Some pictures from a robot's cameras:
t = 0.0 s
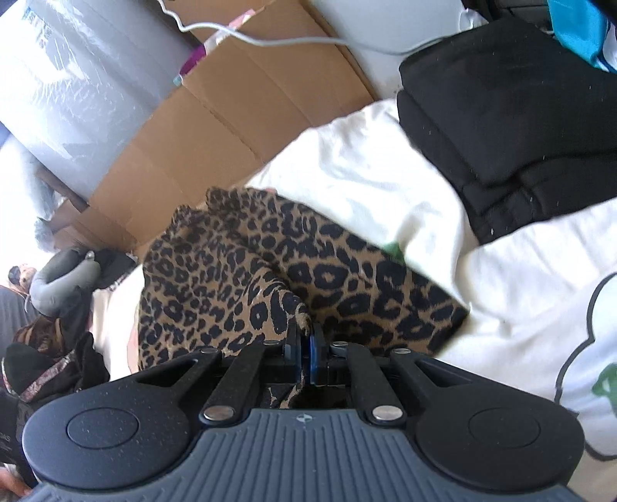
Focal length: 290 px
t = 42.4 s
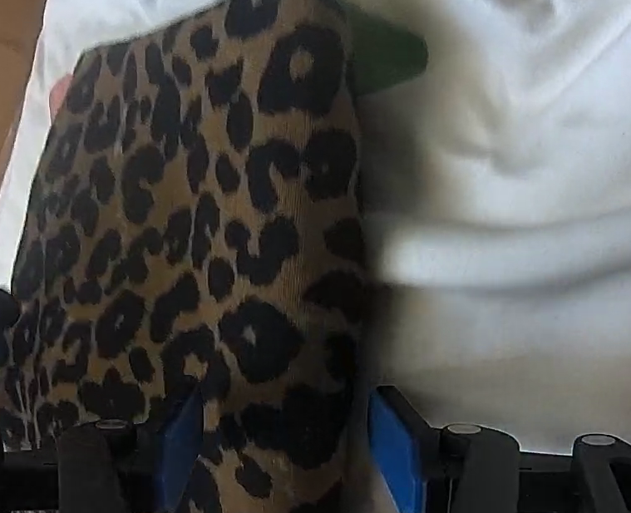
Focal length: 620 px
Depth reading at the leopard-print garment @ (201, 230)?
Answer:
17.4 centimetres.
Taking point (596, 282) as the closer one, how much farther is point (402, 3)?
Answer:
by 3.3 centimetres
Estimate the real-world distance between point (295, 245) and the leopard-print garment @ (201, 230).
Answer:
roughly 4.0 centimetres
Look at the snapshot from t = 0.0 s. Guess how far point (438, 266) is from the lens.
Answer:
Depth: 18.7 centimetres.
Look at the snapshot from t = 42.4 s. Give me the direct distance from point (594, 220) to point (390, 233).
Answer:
Roughly 5.5 centimetres.
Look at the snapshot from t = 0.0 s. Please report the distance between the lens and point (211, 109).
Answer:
I'd say 42.3 centimetres.
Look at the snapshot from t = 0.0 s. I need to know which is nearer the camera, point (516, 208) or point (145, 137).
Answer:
Point (516, 208), I think.
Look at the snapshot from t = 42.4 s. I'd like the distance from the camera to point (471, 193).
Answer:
Depth: 15.4 centimetres.
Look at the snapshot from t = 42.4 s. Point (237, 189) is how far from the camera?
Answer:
Approximately 16.0 centimetres.
